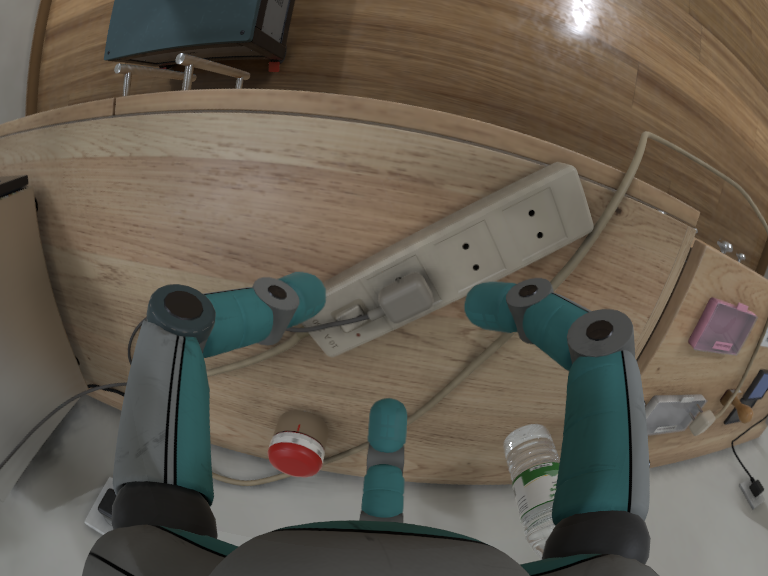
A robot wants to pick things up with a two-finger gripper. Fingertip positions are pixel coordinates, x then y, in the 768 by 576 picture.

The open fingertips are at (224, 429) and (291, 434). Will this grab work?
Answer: No

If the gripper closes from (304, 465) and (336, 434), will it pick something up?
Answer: Yes

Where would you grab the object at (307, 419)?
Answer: [[264, 432], [334, 452]]

